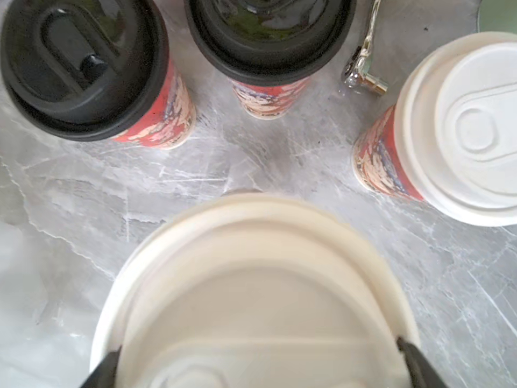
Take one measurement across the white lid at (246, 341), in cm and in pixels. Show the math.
Real size ≈ 7.4 cm
Edges: (93, 341), (394, 341)
Size in pixels = 394 - 93 = 301 px
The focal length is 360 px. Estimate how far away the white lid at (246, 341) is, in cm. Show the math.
Distance = focal length × real size / size in pixels = 360 × 7.4 / 301 = 8.9 cm
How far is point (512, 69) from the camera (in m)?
0.166
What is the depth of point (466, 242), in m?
0.337
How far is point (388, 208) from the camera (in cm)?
34.3
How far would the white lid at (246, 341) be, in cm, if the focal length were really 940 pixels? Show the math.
Distance = focal length × real size / size in pixels = 940 × 7.4 / 301 = 23.1 cm
